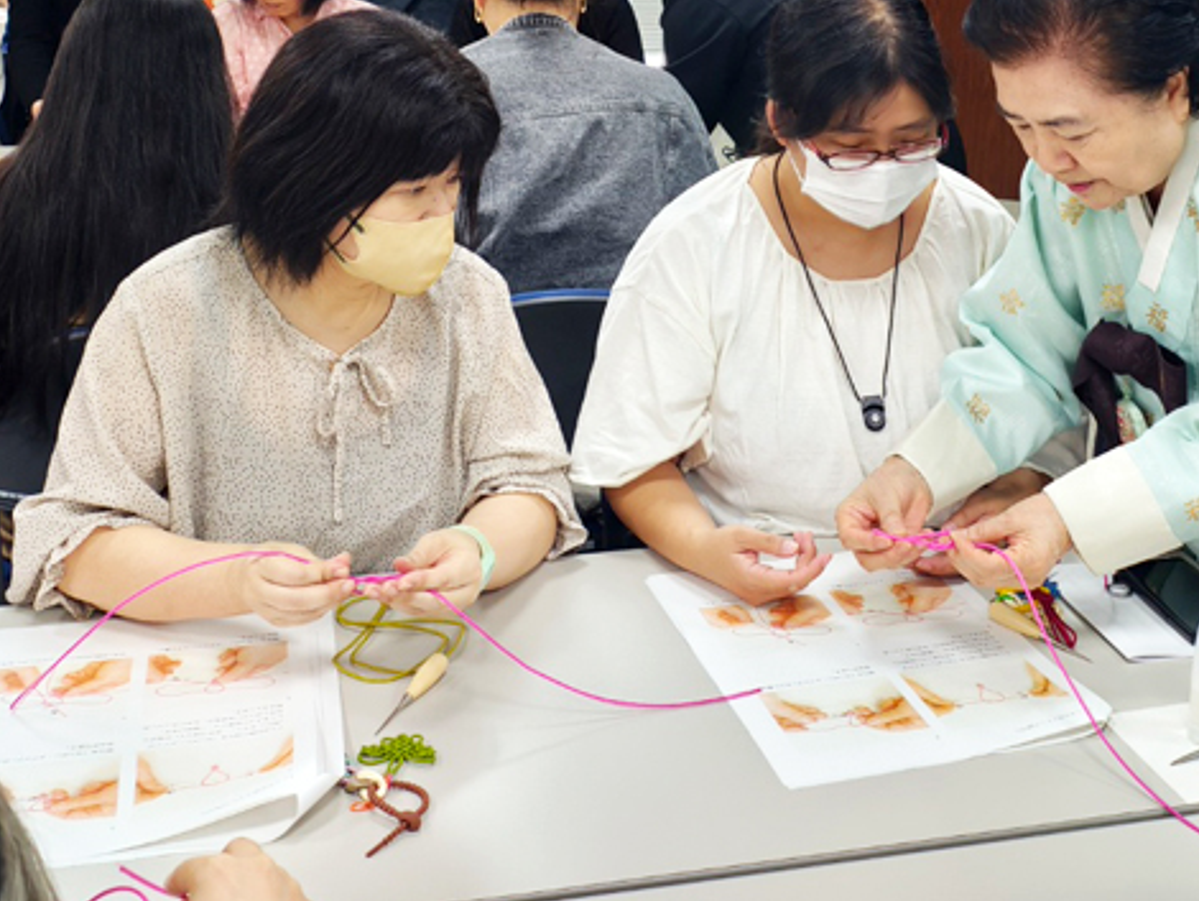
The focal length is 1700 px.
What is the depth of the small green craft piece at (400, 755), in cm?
140.0
